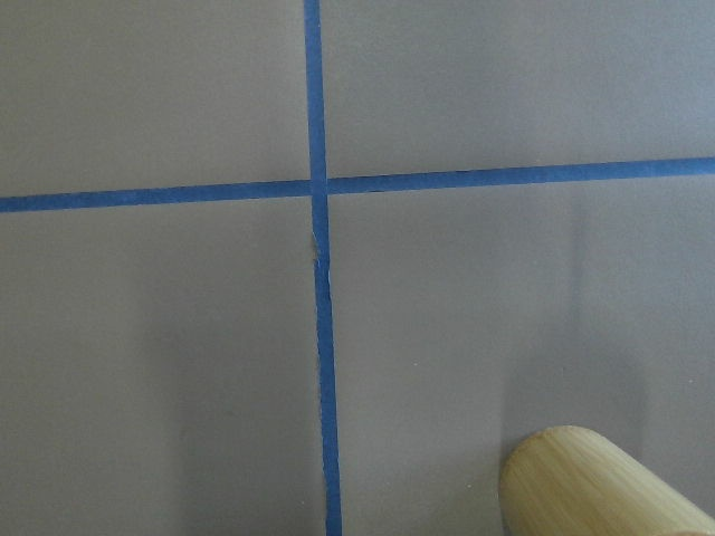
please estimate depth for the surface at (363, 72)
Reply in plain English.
It's about 0.322 meters away.
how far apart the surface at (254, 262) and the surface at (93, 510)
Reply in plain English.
It comes to 0.189 meters.
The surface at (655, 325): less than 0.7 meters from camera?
Yes
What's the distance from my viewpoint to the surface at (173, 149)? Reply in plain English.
The surface at (173, 149) sits about 0.325 meters away.
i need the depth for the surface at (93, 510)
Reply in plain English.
Close to 0.328 meters.
